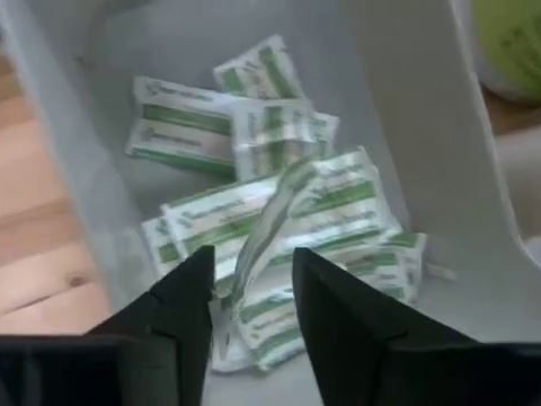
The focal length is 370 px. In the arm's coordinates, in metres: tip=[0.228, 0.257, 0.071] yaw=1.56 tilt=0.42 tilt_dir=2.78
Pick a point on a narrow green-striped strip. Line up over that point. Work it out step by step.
Narrow green-striped strip: pixel (196, 120)
Where the gripper would land: (236, 258)
Offset right in the picture ~ -0.014 m
Offset up in the picture ~ 0.058 m
Picture right, in the arm's axes = (cos(yaw), sin(yaw)) = (cos(1.56), sin(1.56)) = (0.011, 1.000)
Picture up, in the arm's axes = (-sin(yaw), cos(yaw)) = (-1.000, 0.011)
Move = offset right * picture right + offset up * picture up = -0.014 * (0.011, 1.000) + 0.058 * (-1.000, 0.011) = (-0.058, -0.013) m
Goal = tip + move = (0.228, 0.257) + (-0.058, -0.013) = (0.170, 0.244) m
Length of the move = sqrt((-0.058)**2 + (-0.013)**2) = 0.059 m
Lined up to begin with (within 0.02 m)? 0.059 >= 0.02, so no
